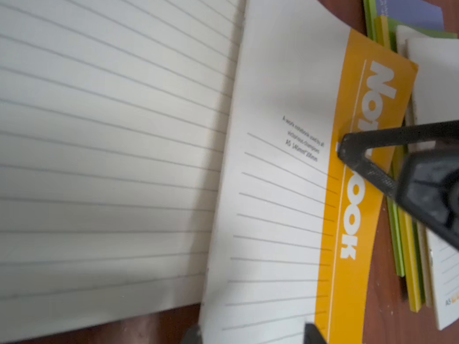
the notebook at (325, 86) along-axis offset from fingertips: 113 mm
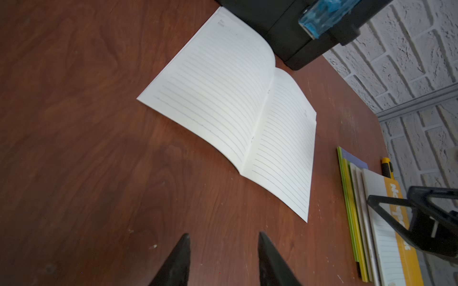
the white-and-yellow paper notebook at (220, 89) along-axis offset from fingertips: 164 mm
